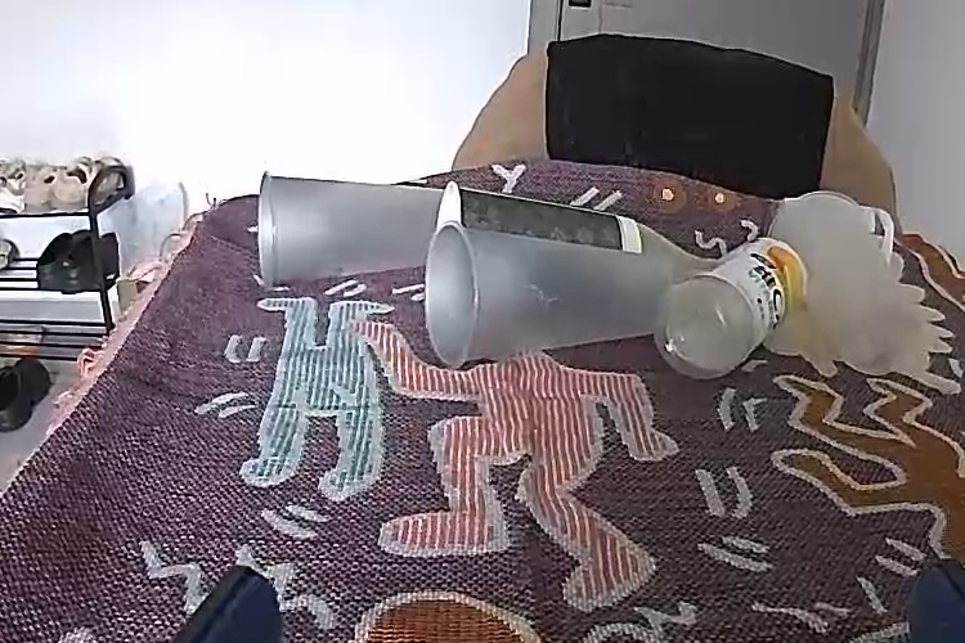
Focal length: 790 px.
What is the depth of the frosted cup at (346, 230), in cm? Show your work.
Actual size ≈ 6.9 cm
Edge pixels: (343, 275), (351, 182)
Apparent size = √((351 - 343)² + (275 - 182)²) = 93 px
Depth = focal length × actual size / apparent size = 790 × 6.9 / 93 = 58.6 cm
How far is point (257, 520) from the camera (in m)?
0.329
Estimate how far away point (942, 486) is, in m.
0.400
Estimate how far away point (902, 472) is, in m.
0.410
